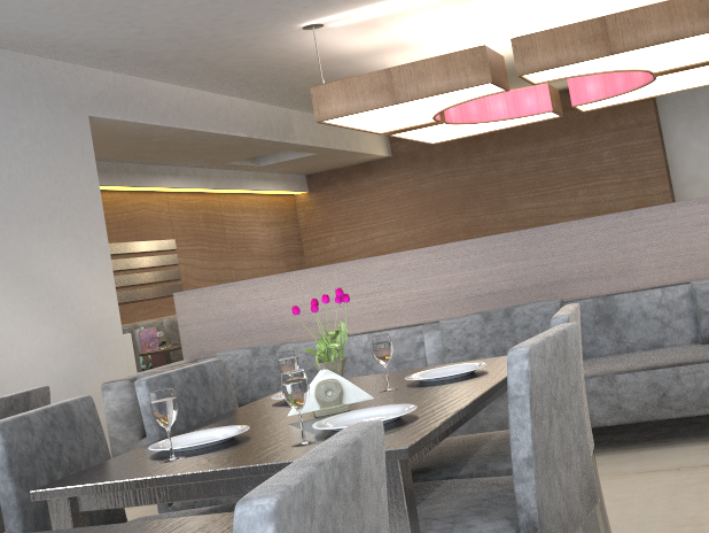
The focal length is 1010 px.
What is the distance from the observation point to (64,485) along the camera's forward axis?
6.59 ft

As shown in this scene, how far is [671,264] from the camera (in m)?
4.88

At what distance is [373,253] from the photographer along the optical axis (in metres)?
11.7

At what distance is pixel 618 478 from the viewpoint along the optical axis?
385 cm

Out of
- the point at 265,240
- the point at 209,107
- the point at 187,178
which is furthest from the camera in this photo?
the point at 265,240

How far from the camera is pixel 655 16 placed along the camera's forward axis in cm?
547

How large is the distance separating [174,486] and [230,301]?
3864 mm

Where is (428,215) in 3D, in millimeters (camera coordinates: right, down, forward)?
(839, -580, 11439)

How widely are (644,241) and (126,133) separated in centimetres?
386

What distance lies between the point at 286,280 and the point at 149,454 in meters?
3.44

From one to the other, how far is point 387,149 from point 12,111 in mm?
6212

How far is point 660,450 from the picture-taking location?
13.7ft

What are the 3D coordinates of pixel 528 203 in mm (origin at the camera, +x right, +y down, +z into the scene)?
(1905, -685, 11010)

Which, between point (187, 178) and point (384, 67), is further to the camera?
point (187, 178)

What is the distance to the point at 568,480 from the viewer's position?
1.94 m

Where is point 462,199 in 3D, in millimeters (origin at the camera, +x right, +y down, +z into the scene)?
(1215, -753, 11285)

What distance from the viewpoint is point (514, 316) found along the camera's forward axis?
4906 millimetres

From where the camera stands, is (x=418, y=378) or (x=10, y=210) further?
(x=10, y=210)

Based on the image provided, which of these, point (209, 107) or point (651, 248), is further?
point (209, 107)

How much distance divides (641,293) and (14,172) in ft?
11.1

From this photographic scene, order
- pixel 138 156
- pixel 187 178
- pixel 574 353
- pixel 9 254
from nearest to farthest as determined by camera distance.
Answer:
pixel 574 353 < pixel 9 254 < pixel 138 156 < pixel 187 178

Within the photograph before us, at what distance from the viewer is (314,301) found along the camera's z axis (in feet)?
8.01

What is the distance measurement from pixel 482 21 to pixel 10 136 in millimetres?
3188
